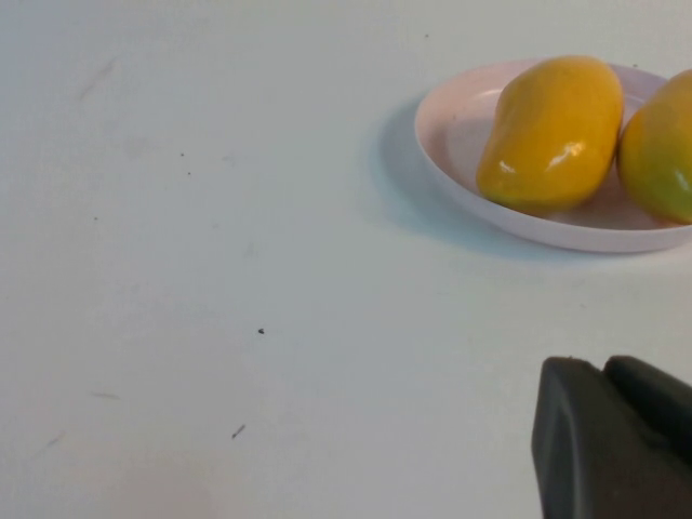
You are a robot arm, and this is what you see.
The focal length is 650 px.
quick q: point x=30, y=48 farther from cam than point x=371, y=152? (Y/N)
Y

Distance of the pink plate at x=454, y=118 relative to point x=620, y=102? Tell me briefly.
A string stretched from point x=620, y=102 to the pink plate at x=454, y=118 would measure 10.2 cm.

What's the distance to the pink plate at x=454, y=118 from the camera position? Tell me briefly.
Seen from the camera, the pink plate at x=454, y=118 lies at a depth of 40.8 cm.

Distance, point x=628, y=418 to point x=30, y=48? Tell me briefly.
The distance of point x=628, y=418 from point x=30, y=48 is about 57.1 cm.

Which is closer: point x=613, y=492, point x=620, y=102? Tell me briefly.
Weighing point x=613, y=492 against point x=620, y=102 for camera distance, the nearer is point x=613, y=492.

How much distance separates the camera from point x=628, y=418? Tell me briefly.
The distance between the lens and point x=628, y=418 is 8.6 cm.

